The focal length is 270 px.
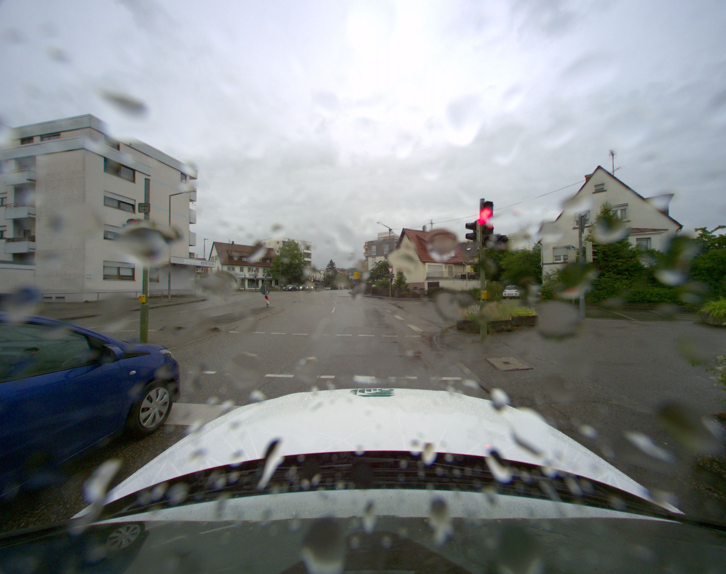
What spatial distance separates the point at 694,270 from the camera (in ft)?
56.2

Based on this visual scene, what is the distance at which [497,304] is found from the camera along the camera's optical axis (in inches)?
331

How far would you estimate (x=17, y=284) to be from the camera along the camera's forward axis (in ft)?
43.0

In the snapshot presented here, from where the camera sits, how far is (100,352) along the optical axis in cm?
235

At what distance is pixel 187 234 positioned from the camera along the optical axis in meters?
32.4

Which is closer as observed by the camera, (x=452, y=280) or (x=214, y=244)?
(x=452, y=280)

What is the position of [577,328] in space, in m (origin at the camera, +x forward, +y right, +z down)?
(8.07, 6.22, 1.25)

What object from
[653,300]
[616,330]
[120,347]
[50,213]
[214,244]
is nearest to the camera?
[120,347]

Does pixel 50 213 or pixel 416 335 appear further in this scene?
pixel 50 213

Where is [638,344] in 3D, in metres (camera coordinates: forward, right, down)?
(5.78, 5.75, 1.23)

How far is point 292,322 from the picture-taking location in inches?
427

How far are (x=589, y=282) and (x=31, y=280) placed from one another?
34.0 m

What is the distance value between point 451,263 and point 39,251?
40049mm

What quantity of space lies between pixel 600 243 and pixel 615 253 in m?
1.15

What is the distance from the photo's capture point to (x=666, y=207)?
20219 millimetres

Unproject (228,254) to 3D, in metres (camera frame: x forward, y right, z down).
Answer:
(73.09, -37.65, -8.06)

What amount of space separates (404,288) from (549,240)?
608 inches

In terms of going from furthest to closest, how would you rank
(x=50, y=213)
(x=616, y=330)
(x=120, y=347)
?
(x=50, y=213) > (x=616, y=330) > (x=120, y=347)

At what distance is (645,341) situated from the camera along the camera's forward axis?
6023mm

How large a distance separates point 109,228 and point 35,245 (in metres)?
5.51

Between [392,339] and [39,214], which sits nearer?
[392,339]

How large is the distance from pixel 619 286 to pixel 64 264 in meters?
41.6

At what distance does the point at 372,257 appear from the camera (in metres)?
66.3
